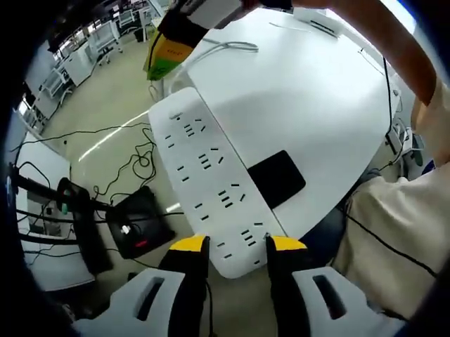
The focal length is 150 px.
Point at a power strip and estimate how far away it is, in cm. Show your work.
Position in the image: (210, 189)
Edges: (179, 202), (242, 164)
Size in the image = √((242 − 179)² + (202 − 164)²) = 74 px
Physical size ≈ 7.1 cm
Distance = focal length × physical size ÷ size in the image = 150 × 7.1 ÷ 74 = 14.4 cm
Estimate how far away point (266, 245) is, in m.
0.11
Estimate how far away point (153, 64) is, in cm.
8.0
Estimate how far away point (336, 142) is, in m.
0.18
